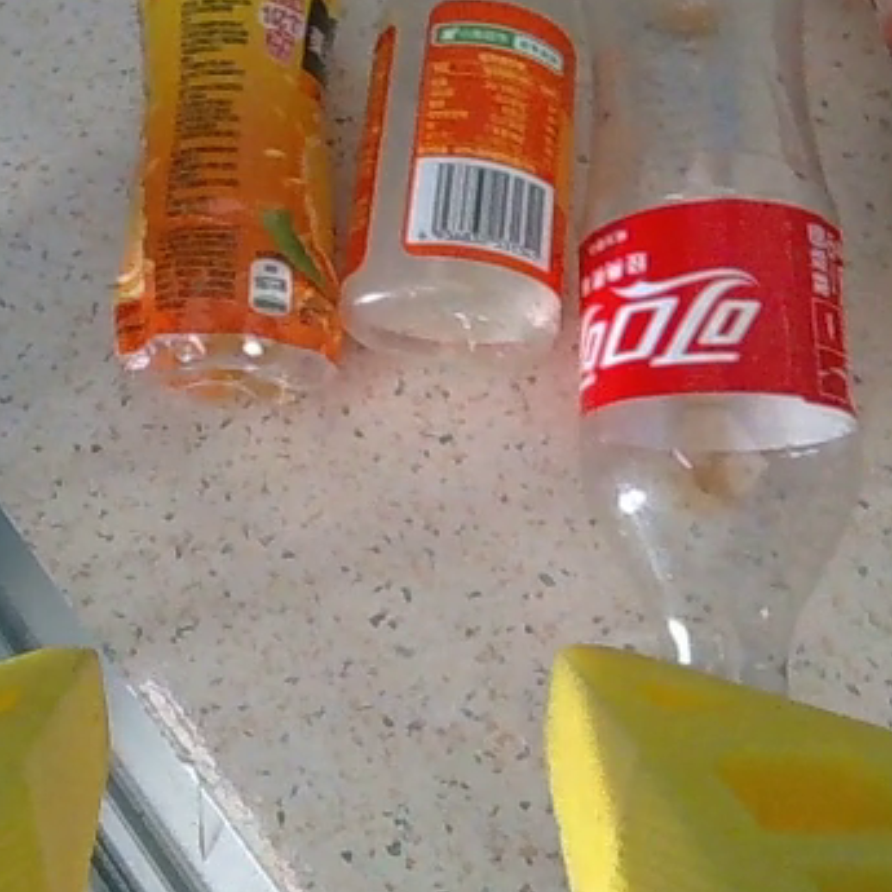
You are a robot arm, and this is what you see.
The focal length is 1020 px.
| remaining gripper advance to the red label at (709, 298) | 5.3 in |
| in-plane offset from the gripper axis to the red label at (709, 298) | right by 3.4 in and down by 0.8 in |
